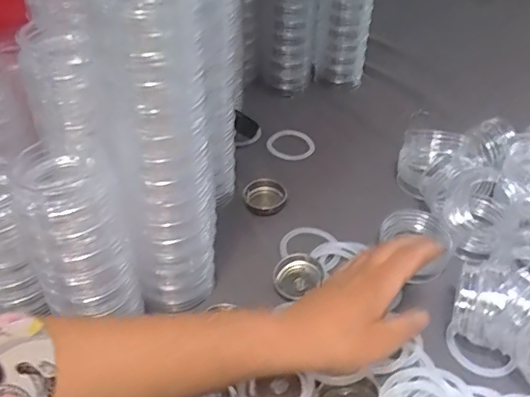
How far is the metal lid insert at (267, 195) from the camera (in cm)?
56.0
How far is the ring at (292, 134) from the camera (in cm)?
65.0
